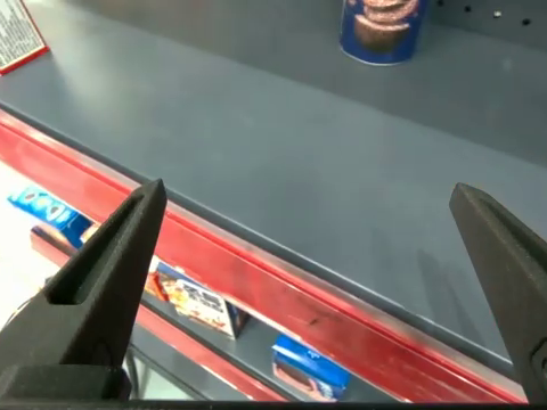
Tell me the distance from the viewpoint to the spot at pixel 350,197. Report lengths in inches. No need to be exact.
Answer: The camera sees the spot at pixel 350,197 at a depth of 9 in.
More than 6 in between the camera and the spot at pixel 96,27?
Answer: yes
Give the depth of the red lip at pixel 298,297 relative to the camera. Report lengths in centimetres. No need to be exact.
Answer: The camera sees the red lip at pixel 298,297 at a depth of 20 cm.
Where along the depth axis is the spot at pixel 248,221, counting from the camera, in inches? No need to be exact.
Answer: The camera is separated from the spot at pixel 248,221 by 8 in.
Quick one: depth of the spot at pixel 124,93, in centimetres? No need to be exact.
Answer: The spot at pixel 124,93 is at a depth of 29 cm.
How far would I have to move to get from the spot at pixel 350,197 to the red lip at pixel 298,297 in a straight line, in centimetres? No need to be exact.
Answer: Measured point to point, the spot at pixel 350,197 and the red lip at pixel 298,297 are 7 cm apart.
